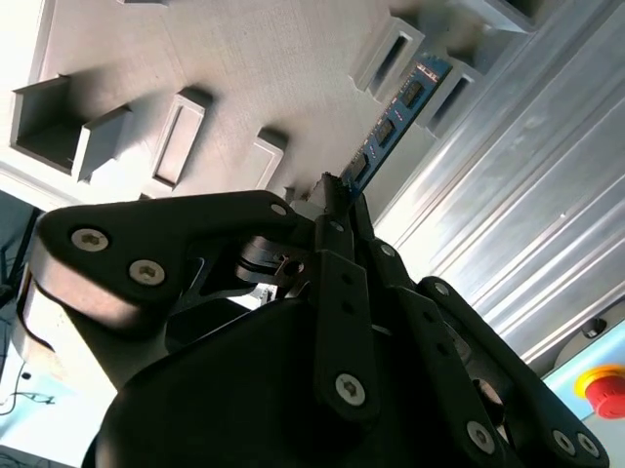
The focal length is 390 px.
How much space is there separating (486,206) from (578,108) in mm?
72

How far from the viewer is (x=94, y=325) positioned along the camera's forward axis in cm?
7.3

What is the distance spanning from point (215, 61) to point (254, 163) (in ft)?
0.185

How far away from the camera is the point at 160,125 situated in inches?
8.67

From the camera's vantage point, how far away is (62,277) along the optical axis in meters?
0.070

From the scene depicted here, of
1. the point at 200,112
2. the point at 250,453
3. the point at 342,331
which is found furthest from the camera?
the point at 200,112

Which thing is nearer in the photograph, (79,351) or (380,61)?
(79,351)

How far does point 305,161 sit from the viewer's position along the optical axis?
22.9 cm

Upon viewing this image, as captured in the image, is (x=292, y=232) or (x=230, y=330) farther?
(x=292, y=232)

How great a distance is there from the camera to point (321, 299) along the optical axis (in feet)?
0.278

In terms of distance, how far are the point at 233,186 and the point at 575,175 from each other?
0.207 m

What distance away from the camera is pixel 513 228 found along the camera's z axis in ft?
0.826

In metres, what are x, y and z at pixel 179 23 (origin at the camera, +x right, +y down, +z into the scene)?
(-0.066, -0.104, 0.192)

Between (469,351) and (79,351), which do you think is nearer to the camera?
(79,351)

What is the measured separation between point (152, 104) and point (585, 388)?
33.4 centimetres

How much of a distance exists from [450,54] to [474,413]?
181mm

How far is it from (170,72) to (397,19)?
11.9 cm

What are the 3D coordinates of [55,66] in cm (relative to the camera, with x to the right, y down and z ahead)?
(-13.8, -8.9, 20.7)

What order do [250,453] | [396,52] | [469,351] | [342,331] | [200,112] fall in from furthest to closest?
1. [200,112]
2. [396,52]
3. [469,351]
4. [342,331]
5. [250,453]

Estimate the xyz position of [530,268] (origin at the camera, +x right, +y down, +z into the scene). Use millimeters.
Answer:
(153, 26, 268)

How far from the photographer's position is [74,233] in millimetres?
76

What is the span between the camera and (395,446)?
0.224ft

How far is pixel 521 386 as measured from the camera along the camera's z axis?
94 mm
